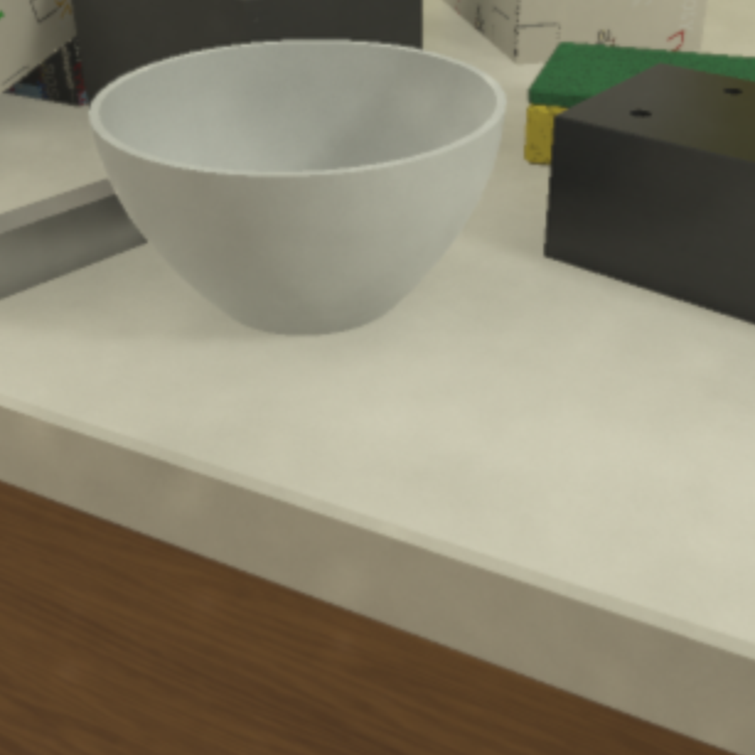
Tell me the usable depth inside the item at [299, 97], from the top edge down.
approximately 2 inches

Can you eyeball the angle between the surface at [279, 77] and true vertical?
approximately 11 degrees

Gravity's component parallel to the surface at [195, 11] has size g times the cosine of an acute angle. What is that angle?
approximately 0 degrees

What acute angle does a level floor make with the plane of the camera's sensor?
approximately 57 degrees

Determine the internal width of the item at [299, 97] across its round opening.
approximately 4 inches

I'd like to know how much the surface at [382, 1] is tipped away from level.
approximately 90 degrees

